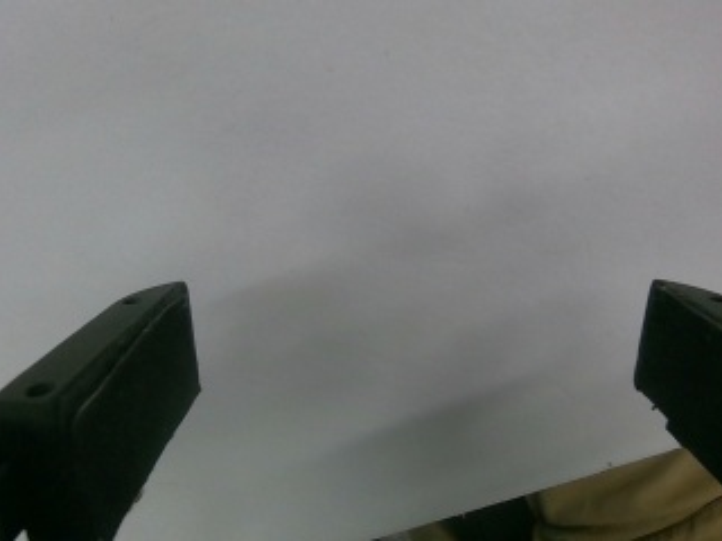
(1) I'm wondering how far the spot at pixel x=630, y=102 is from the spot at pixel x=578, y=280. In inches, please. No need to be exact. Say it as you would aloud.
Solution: two inches
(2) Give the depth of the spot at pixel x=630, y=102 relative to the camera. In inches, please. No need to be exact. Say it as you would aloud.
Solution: six inches
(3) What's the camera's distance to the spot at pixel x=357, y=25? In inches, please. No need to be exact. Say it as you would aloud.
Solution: five inches
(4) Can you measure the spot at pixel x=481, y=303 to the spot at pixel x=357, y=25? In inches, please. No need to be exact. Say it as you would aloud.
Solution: three inches
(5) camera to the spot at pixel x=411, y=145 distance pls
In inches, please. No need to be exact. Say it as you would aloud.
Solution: six inches
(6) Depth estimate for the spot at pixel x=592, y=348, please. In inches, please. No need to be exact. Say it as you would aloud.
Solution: six inches
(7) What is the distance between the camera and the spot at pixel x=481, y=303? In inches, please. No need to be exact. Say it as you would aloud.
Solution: six inches
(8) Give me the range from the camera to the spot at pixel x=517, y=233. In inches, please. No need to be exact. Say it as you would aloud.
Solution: six inches
